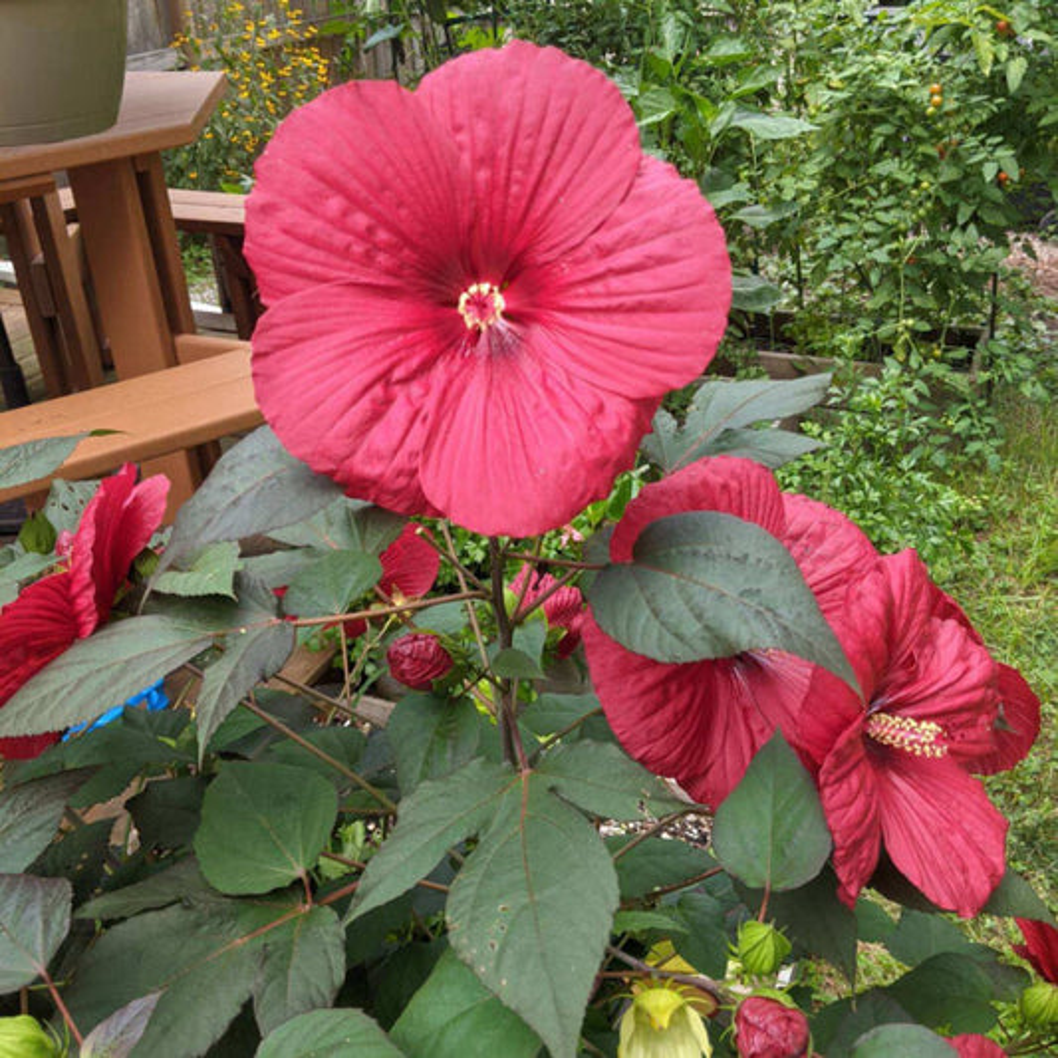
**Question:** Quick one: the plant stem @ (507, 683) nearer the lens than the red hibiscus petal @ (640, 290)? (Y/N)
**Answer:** N

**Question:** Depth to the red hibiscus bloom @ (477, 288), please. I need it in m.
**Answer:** Depth: 0.794 m.

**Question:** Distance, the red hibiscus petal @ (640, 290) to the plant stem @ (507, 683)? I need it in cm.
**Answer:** Around 26.7 cm.

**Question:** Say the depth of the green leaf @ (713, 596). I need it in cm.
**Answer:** Its depth is about 77.7 cm.

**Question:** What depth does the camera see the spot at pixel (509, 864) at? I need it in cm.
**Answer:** The spot at pixel (509, 864) sits about 79.1 cm away.

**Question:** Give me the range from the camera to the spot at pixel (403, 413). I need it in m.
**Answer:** It's roughly 0.767 m from the lens.

